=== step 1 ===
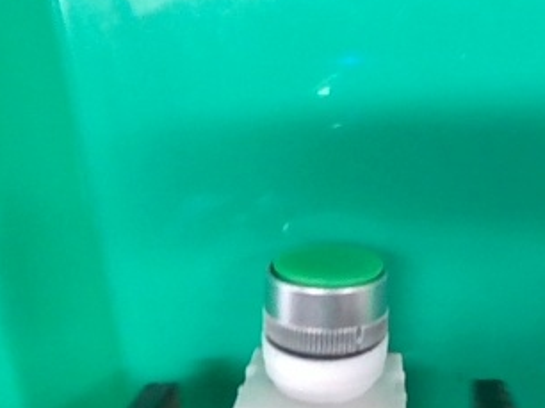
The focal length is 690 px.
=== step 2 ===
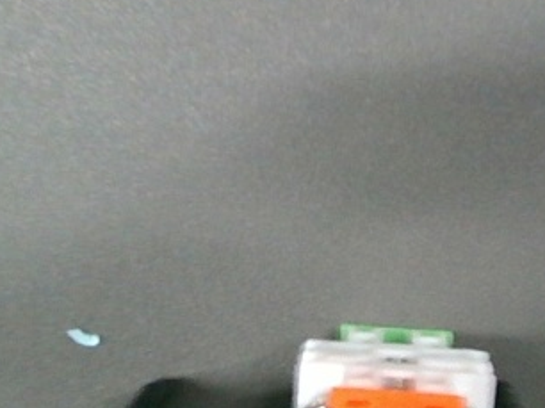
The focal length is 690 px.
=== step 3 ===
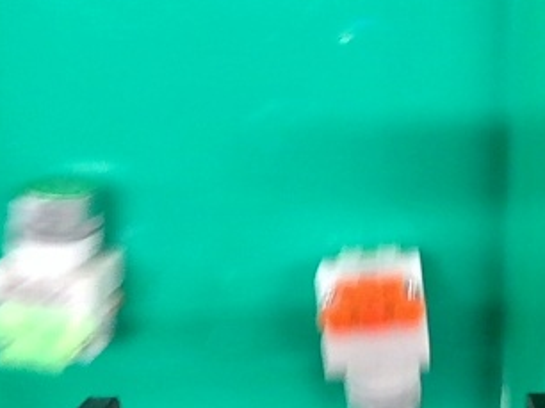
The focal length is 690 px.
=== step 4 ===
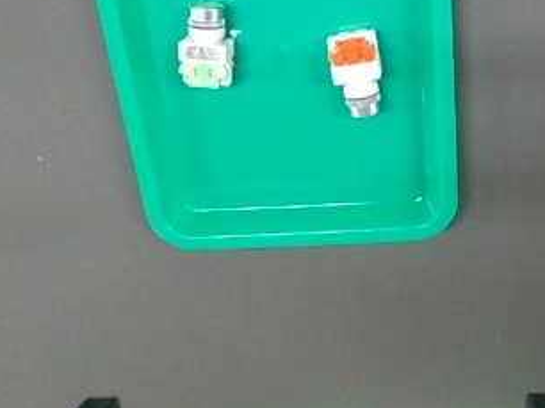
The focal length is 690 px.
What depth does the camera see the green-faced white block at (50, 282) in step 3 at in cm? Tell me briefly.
25.3 cm or so.
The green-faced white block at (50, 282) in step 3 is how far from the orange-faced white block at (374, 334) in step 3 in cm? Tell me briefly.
That's roughly 11.4 cm.
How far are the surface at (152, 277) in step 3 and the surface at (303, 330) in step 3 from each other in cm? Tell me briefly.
It comes to 6.2 cm.
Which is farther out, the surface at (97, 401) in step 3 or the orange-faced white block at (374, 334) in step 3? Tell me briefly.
The orange-faced white block at (374, 334) in step 3 is the more distant one.
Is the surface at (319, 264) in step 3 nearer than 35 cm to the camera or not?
yes
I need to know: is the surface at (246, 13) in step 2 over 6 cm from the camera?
yes
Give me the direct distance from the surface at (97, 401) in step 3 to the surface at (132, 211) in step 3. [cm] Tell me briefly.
Close to 12.5 cm.
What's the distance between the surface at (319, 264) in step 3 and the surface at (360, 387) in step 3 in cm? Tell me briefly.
Around 4.8 cm, point to point.
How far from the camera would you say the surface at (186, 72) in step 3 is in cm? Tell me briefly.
Maybe 25.1 cm.
